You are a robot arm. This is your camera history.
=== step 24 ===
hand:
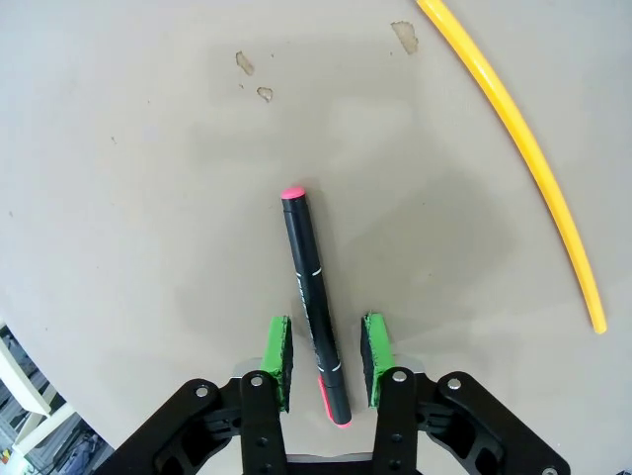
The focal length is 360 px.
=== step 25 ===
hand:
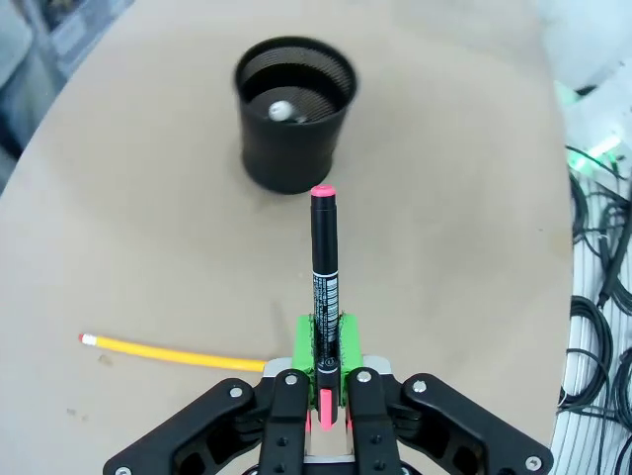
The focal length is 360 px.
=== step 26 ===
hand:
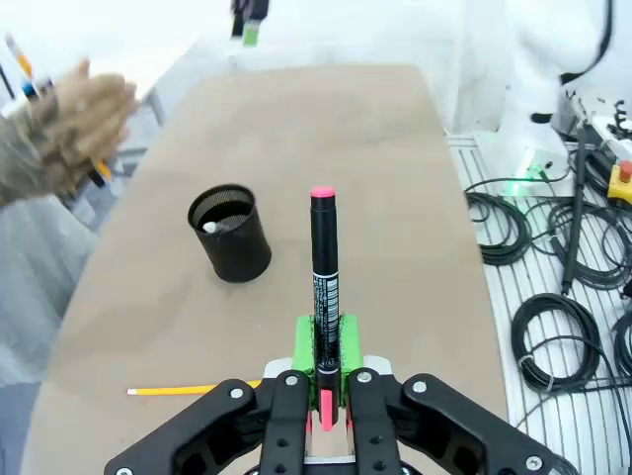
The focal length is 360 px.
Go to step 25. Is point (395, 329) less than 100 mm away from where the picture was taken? No
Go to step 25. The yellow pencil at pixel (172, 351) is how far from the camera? Maybe 244 mm.
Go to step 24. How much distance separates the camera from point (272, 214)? 143 mm.
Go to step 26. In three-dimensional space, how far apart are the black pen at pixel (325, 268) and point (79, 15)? It's about 2281 mm.
